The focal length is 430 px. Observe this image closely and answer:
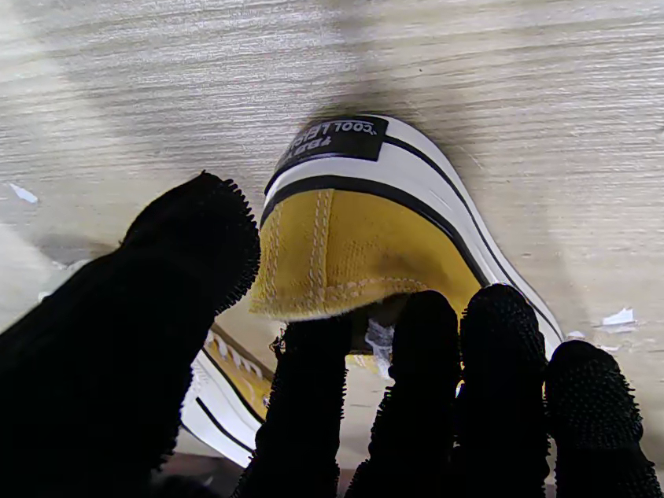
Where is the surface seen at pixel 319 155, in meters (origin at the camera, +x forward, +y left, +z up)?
(0.128, 0.003, 0.027)

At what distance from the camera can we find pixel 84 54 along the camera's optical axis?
5.55 inches

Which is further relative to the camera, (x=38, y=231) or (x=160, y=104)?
(x=38, y=231)

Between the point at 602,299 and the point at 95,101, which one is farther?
the point at 602,299

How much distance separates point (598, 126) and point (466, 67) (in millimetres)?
45

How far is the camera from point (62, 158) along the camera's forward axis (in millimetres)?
182

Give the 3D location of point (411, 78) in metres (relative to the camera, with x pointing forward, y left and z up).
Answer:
(0.125, -0.023, 0.049)

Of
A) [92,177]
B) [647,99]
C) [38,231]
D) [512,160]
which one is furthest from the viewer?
[38,231]

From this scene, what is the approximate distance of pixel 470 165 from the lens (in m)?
0.14

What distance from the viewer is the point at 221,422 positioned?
26.9 centimetres

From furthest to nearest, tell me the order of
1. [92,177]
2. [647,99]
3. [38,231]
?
1. [38,231]
2. [92,177]
3. [647,99]

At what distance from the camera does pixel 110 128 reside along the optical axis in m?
0.16

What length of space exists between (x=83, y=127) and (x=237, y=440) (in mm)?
209

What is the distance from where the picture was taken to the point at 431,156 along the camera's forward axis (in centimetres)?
13.3

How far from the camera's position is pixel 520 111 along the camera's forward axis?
4.94 inches

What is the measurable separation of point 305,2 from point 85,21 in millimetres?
65

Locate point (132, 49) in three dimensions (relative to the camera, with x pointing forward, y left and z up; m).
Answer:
(0.136, 0.058, 0.058)

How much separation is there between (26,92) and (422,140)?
0.13 metres

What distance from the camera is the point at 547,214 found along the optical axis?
0.16 metres

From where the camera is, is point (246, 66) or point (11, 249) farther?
point (11, 249)

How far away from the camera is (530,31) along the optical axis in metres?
0.11

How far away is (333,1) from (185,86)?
57 mm

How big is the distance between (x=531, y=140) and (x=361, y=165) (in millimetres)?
57
